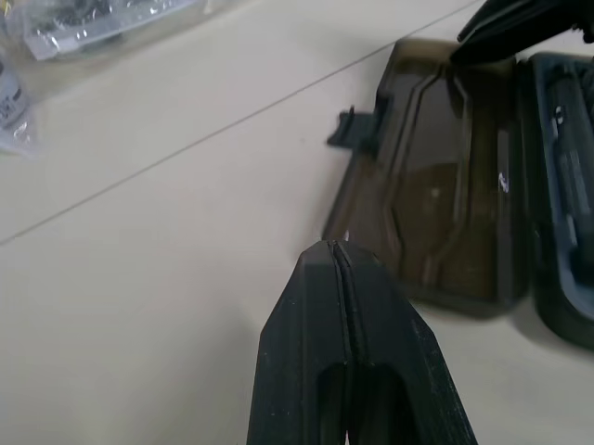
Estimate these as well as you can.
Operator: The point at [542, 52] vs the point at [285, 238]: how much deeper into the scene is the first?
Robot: Approx. 6.3 centimeters.
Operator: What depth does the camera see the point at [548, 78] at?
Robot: Approx. 20.5 centimeters.
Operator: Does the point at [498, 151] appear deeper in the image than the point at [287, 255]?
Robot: Yes.
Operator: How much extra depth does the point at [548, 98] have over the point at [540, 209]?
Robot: Approx. 3.8 centimeters.
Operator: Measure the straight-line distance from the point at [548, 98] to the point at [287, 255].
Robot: Approx. 16.4 centimeters.
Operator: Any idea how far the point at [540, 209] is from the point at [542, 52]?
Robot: Approx. 13.6 centimeters.
